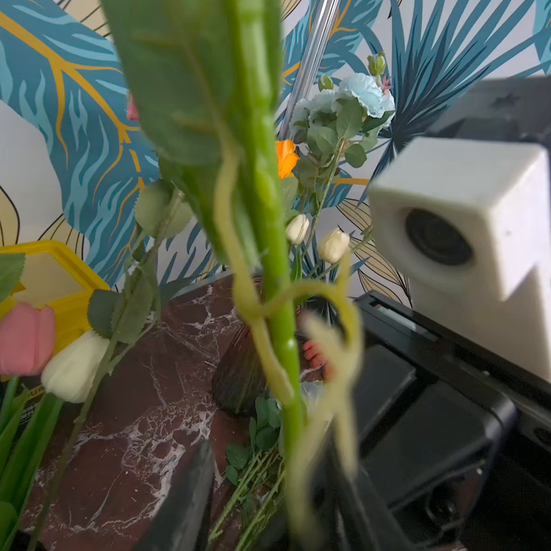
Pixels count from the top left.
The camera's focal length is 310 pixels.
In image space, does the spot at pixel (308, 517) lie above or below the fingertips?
below
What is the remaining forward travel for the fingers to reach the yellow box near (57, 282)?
28 cm
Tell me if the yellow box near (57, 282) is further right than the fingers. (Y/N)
N
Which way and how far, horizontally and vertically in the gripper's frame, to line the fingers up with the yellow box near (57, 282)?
27 cm to the left and 10 cm down
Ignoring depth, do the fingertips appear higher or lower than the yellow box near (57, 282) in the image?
lower
